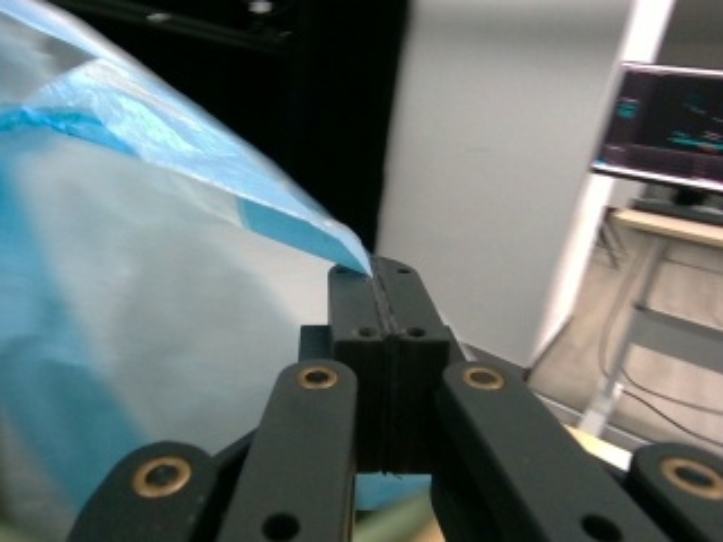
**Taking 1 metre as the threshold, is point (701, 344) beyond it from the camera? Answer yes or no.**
Yes

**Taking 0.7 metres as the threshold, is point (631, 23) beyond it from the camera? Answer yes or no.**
Yes

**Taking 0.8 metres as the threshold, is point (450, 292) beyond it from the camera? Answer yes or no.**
Yes

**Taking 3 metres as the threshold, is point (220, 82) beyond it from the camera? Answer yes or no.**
No

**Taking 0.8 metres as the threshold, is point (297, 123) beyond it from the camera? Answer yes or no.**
Yes

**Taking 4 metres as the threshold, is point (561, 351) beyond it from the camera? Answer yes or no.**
No

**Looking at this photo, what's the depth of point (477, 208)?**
~1.87 metres

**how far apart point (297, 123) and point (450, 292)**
~0.91 metres

